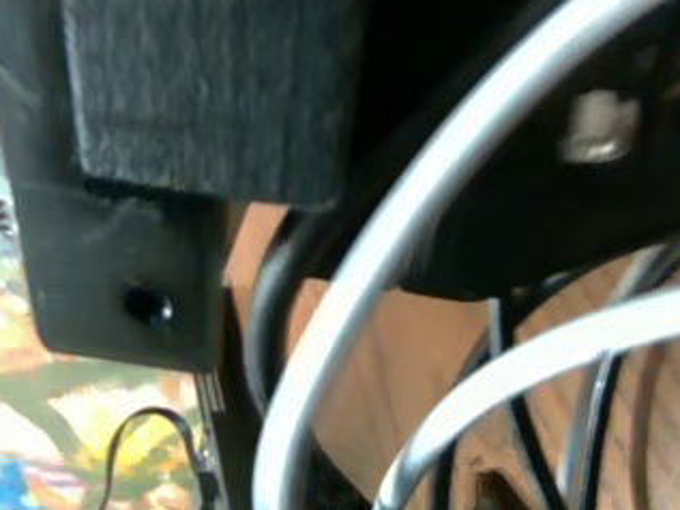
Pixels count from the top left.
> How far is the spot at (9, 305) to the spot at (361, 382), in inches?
My estimate is 31.1 inches.
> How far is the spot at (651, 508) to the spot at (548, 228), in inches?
My estimate is 4.0 inches.
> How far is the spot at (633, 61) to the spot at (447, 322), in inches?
My estimate is 6.5 inches.
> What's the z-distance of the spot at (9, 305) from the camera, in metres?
Maybe 0.933 metres.
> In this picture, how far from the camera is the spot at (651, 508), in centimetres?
Estimated at 13.7 centimetres.
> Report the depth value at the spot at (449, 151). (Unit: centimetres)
Estimated at 5.1 centimetres.
